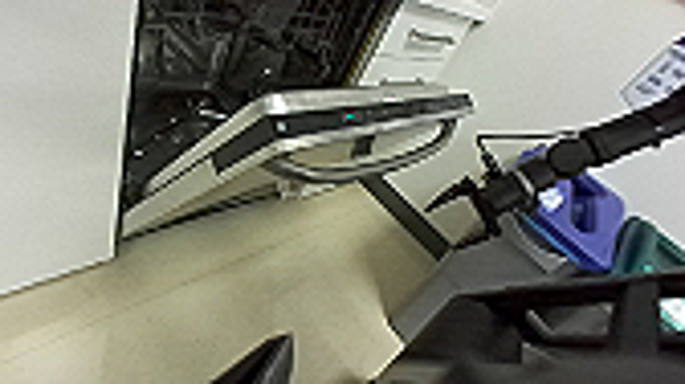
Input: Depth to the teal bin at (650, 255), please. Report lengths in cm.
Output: 88.6 cm
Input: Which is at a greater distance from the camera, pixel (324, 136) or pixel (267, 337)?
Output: Pixel (267, 337)
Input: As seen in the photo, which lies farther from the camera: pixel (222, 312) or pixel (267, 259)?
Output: Pixel (267, 259)
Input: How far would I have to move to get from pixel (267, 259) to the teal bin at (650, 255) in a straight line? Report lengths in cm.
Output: 106.3 cm
